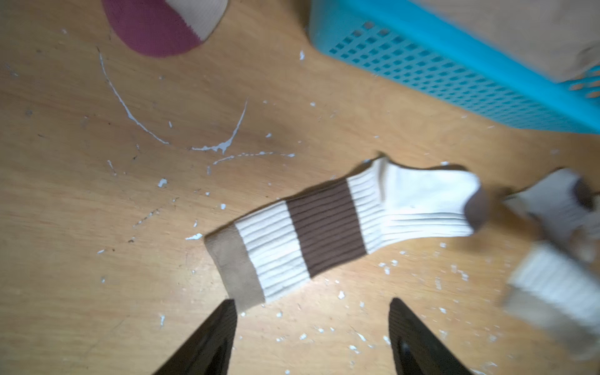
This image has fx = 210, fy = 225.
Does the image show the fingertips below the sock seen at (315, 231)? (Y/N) Y
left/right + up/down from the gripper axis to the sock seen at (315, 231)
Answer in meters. Right: 0.010 m and down: 0.035 m
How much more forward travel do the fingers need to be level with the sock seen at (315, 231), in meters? 0.097 m
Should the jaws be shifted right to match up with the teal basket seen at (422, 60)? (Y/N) Y
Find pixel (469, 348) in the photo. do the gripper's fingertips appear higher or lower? Higher
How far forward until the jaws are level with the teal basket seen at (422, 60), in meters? 0.094 m
